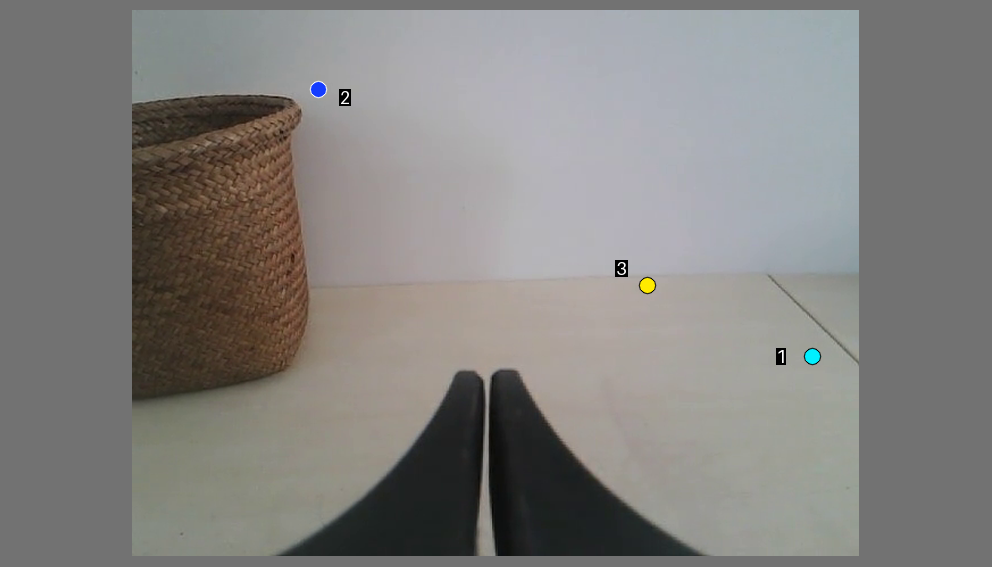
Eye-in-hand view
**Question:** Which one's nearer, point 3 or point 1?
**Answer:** point 1

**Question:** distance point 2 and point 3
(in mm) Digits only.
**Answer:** 438

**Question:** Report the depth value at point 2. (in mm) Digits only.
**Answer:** 600

